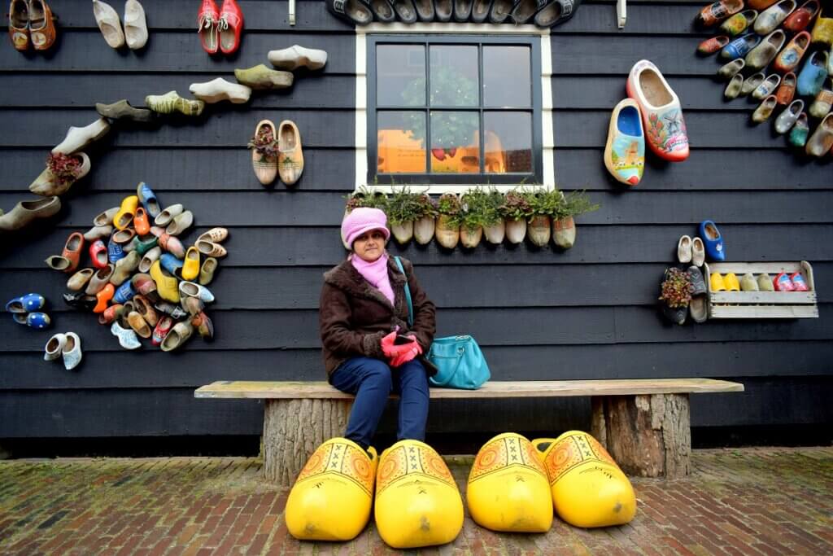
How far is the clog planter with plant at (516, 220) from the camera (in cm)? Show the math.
Edge pixels: (515, 190), (518, 244)
True span ≈ 30.9 cm
Span in pixels = sqrt((518 - 515)^2 + (244 - 190)^2) = 54 px
Focal length ≈ 500 px
Depth = focal length * true span / span in pixels = 500 * 30.9 / 54 = 286.1 cm
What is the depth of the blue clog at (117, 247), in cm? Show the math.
Edge pixels: (112, 234), (115, 264)
True span ≈ 16.6 cm
Span in pixels = sqrt((115 - 112)^2 + (264 - 234)^2) = 30 px
Depth = focal length * true span / span in pixels = 500 * 16.6 / 30 = 276.7 cm
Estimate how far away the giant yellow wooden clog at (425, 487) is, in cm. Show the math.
Edge pixels: (419, 440), (419, 547)
True span ≈ 35.9 cm
Span in pixels = 547 - 440 = 107 px
Depth = focal length * true span / span in pixels = 500 * 35.9 / 107 = 167.8 cm
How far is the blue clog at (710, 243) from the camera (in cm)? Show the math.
Edge pixels: (704, 220), (720, 261)
True span ≈ 26.2 cm
Span in pixels = sqrt((720 - 704)^2 + (261 - 220)^2) = 44 px
Depth = focal length * true span / span in pixels = 500 * 26.2 / 44 = 297.7 cm
